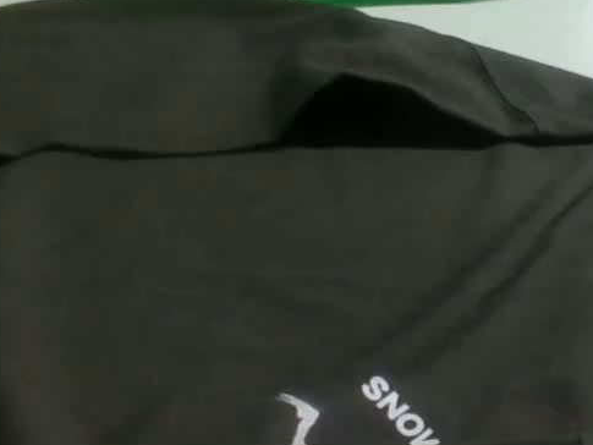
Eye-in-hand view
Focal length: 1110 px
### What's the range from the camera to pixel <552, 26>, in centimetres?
Estimated at 60.1 cm.

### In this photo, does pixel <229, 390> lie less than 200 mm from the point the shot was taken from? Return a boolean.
False

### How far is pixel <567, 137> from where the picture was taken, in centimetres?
I'd estimate 47.8 cm.

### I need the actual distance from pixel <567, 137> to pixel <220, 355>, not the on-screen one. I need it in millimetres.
Estimated: 196 mm.

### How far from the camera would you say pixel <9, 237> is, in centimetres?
About 43.5 cm.

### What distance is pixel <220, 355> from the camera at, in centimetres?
37.0 cm, roughly.

